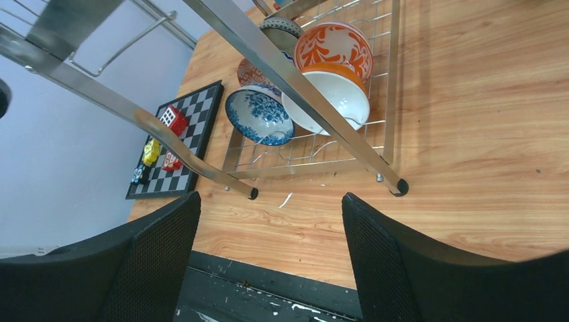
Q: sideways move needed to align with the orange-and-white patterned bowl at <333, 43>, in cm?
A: Something like 8.3 cm right.
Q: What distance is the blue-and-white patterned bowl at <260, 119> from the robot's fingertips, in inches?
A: That's about 14.7 in.
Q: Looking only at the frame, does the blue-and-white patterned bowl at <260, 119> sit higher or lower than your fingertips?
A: In the frame, the blue-and-white patterned bowl at <260, 119> appears higher than the fingertips.
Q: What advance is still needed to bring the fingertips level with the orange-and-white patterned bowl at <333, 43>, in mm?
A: I'd say 337 mm.
